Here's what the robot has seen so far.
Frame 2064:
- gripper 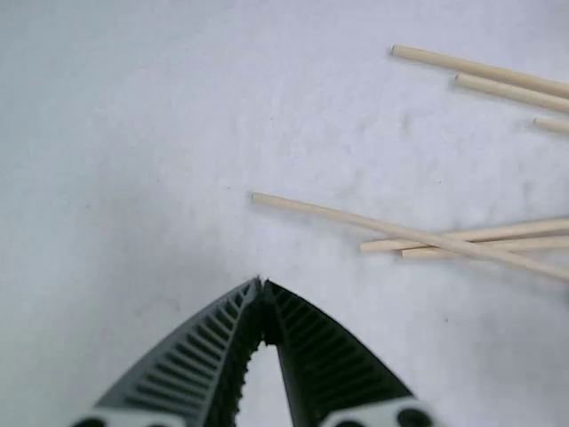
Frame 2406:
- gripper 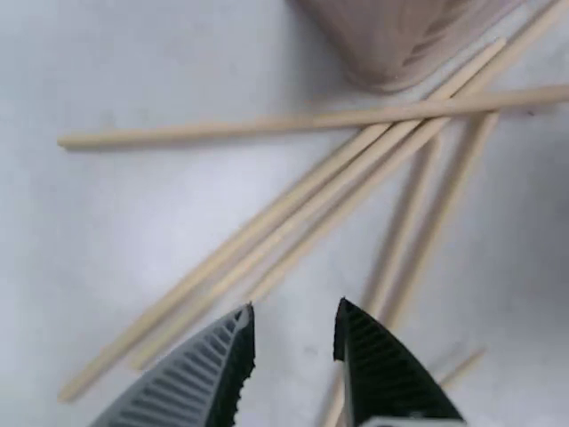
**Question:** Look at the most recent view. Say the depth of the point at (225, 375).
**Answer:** ~9.5 centimetres

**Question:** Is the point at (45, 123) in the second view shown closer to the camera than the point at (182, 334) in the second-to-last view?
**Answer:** no

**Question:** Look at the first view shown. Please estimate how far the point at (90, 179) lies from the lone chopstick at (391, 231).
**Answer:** ~14.9 centimetres

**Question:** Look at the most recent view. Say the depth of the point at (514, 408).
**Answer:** ~16.8 centimetres

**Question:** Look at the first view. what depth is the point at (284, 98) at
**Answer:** ~20.1 centimetres

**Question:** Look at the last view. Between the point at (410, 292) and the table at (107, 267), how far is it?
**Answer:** ~11.3 centimetres

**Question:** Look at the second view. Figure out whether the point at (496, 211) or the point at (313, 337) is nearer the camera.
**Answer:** the point at (496, 211)

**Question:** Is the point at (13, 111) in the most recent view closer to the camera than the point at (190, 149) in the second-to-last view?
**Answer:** yes

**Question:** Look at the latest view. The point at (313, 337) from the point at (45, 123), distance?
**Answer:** ~12.5 centimetres

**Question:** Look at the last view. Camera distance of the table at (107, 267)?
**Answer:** ~15.3 centimetres

